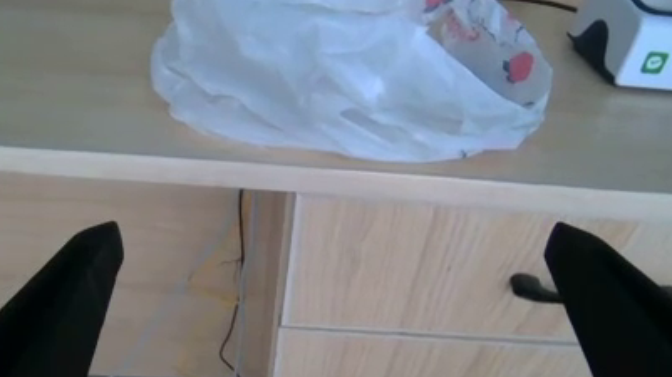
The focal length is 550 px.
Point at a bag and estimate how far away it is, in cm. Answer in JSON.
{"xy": [337, 51], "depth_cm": 26.1}
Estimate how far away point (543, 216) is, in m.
0.367
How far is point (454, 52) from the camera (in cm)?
47.1
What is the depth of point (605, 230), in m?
0.376
